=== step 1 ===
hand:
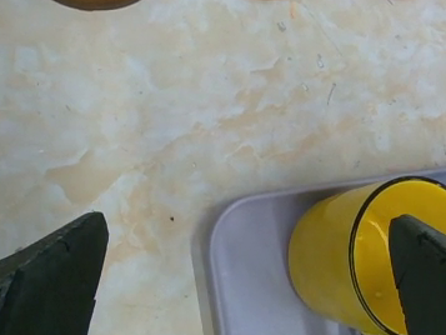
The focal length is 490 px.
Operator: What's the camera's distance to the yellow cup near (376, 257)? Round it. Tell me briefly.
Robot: Looks like 0.33 m.
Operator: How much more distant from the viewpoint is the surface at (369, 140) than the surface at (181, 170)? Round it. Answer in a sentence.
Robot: I'd say 0.05 m.
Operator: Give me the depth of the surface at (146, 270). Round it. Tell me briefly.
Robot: About 0.29 m from the camera.
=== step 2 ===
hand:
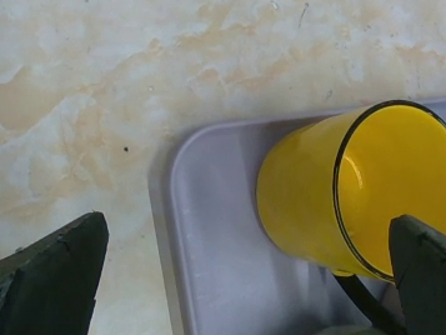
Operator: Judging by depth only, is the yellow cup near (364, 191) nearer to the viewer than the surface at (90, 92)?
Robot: no
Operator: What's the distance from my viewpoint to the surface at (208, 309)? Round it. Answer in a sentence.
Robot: I'd estimate 0.27 m.
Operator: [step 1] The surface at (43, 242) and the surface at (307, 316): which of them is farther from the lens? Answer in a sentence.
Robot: That would be the surface at (307, 316).
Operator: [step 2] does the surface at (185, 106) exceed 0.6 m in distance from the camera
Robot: no
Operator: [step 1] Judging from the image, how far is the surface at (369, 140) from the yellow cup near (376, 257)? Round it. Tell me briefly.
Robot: Roughly 0.09 m.
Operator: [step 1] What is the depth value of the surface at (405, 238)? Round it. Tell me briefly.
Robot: Depth: 0.13 m.
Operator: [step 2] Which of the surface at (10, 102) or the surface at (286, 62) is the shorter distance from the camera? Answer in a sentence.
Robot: The surface at (10, 102) is the nearer one.
